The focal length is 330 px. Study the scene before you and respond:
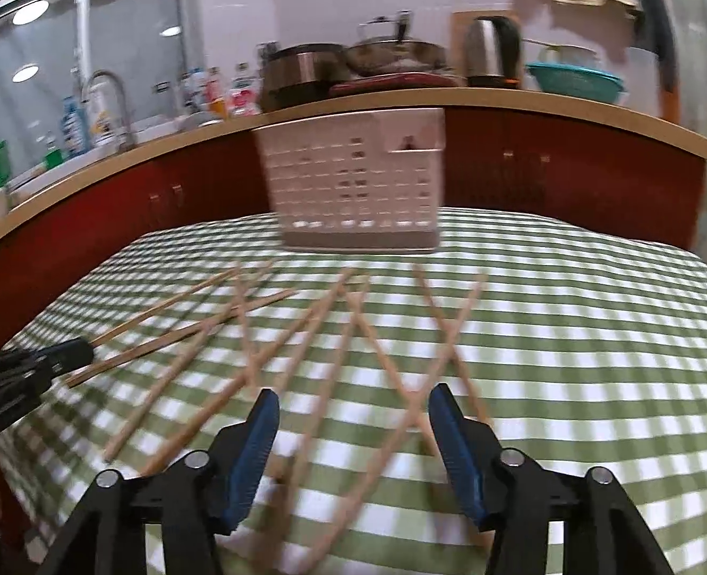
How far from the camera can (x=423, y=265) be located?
1.003 ft

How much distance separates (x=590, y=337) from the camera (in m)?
0.190

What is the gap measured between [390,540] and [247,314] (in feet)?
0.692

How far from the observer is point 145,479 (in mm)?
65

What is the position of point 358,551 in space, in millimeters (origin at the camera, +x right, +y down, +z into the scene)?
(2, 108, 102)

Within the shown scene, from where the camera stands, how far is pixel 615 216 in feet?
1.466

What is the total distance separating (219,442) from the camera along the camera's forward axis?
0.269 feet

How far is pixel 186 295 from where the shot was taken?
12.29 inches

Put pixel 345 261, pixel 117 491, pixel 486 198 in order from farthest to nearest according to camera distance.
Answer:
pixel 486 198 > pixel 345 261 > pixel 117 491

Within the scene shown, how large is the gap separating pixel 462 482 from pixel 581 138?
23.89 inches

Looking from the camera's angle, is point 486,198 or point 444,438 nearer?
point 444,438

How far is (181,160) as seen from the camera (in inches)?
27.72

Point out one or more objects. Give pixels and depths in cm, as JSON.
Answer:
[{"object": "chopsticks", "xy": [412, 405], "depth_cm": 16.7}, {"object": "holder", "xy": [355, 190], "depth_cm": 30.8}]

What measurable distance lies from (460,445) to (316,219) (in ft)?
0.949

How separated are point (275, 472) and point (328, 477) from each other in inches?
1.06

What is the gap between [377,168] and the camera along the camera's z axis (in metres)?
0.292

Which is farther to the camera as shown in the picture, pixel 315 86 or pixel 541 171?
pixel 315 86

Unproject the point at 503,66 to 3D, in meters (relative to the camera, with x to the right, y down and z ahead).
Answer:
(0.361, -0.548, 0.595)
